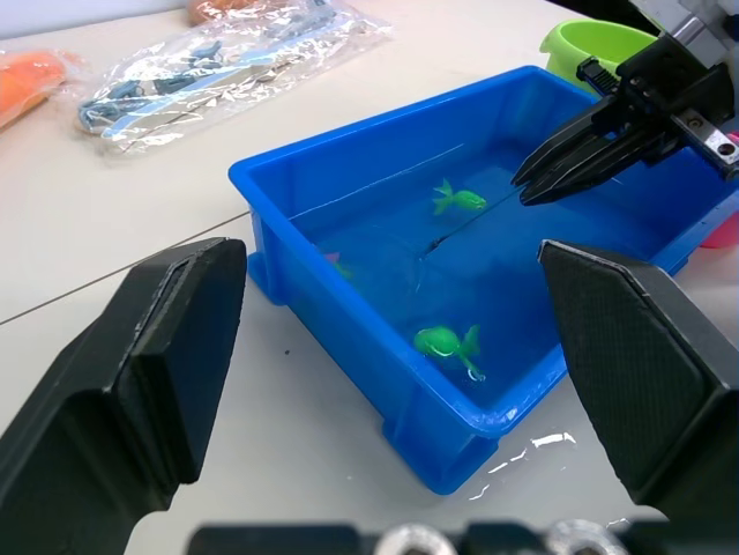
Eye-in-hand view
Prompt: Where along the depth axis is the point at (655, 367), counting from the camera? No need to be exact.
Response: The range from the camera to the point at (655, 367) is 6 cm.

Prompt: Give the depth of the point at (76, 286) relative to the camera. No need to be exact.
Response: The point at (76, 286) appears at a camera distance of 29 cm.

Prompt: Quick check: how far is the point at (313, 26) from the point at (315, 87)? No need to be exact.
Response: The straight-line distance between the point at (313, 26) and the point at (315, 87) is 10 cm.

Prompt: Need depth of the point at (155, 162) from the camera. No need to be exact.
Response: The estimated depth of the point at (155, 162) from the camera is 38 cm.

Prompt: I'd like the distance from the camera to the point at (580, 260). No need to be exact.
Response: The camera is separated from the point at (580, 260) by 8 cm.

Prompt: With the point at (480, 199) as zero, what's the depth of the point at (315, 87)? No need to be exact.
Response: With the point at (480, 199) set to zero depth, the point at (315, 87) sits at 15 cm.

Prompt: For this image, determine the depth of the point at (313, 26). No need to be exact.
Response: The range from the camera to the point at (313, 26) is 53 cm.

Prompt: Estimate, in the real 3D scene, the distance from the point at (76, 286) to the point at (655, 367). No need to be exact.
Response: As the crow flies, the point at (76, 286) to the point at (655, 367) is 32 cm.

